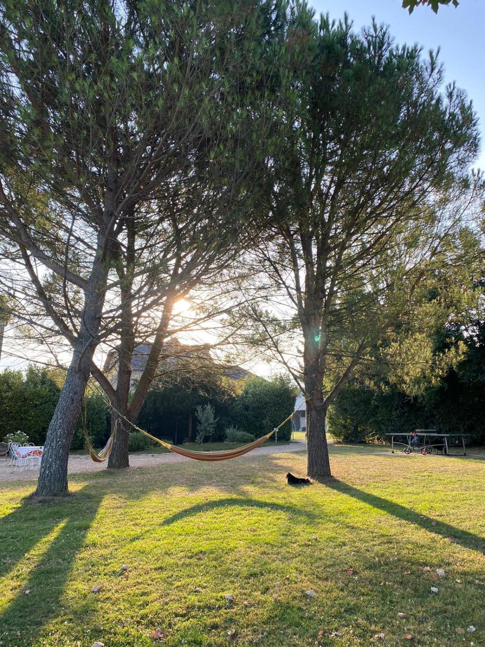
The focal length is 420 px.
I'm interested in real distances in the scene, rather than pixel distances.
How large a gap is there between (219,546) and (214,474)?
16.5 ft

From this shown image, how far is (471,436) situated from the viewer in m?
14.4

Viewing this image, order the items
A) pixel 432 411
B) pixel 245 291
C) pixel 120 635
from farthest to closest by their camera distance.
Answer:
1. pixel 432 411
2. pixel 245 291
3. pixel 120 635

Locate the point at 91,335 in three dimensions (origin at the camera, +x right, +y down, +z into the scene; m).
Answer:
(-2.16, 0.18, 6.10)

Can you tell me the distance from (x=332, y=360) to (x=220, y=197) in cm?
448

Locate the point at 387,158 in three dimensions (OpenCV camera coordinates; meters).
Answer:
(2.03, -2.30, 5.94)

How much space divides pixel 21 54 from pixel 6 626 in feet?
17.4

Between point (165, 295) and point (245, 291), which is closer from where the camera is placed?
point (165, 295)

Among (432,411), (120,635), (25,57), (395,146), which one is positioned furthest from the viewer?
(432,411)

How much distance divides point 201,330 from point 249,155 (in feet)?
11.8

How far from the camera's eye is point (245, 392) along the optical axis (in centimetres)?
1819

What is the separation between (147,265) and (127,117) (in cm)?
173

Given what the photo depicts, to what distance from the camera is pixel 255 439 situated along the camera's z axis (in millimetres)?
17562

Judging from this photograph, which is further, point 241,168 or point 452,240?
point 452,240

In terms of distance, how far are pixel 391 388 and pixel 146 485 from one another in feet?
33.0

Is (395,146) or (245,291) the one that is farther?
(245,291)

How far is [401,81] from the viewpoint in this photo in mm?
5883

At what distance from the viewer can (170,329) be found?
26.4ft

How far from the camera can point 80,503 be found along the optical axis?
564 cm

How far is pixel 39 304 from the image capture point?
263 inches

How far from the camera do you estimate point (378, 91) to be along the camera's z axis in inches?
226

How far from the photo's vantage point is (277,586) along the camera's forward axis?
10.00 feet

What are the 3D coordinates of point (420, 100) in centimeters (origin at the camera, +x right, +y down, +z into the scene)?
(251, -314, 598)
